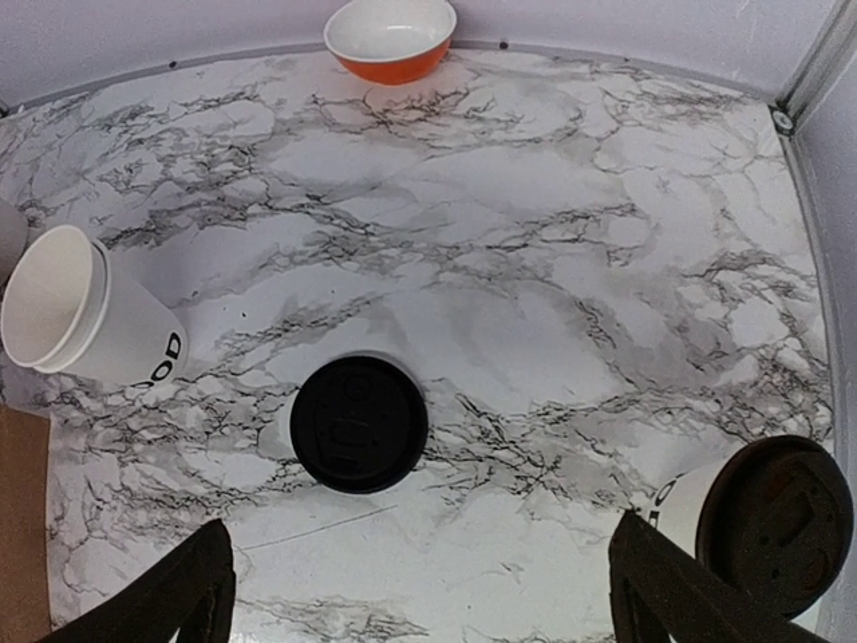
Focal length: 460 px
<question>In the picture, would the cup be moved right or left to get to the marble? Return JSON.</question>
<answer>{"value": "left"}</answer>
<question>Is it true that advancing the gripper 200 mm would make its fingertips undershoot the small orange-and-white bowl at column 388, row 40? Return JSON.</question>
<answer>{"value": true}</answer>
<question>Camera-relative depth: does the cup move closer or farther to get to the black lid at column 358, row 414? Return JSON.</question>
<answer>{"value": "farther"}</answer>
